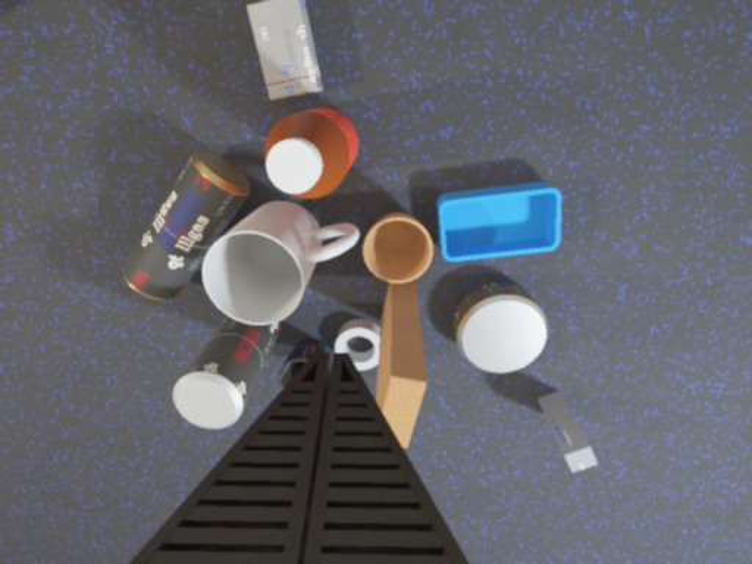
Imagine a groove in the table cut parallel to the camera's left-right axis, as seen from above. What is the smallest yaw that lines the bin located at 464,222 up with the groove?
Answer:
8 deg
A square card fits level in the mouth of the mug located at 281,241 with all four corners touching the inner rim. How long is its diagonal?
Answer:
7.3 centimeters
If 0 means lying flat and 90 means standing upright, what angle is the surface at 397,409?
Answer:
0 deg
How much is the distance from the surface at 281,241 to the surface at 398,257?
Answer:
13.3 centimeters
